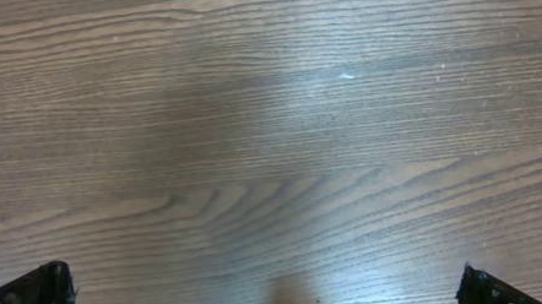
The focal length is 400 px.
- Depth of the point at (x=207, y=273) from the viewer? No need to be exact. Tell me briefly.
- About 364 mm from the camera.
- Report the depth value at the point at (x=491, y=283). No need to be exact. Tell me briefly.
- 84 mm or so.
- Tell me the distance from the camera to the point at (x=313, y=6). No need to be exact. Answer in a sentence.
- The point at (x=313, y=6) sits about 324 mm away.
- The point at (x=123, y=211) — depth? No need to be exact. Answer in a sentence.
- I'd say 355 mm.
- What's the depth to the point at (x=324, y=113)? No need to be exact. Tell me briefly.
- About 338 mm from the camera.
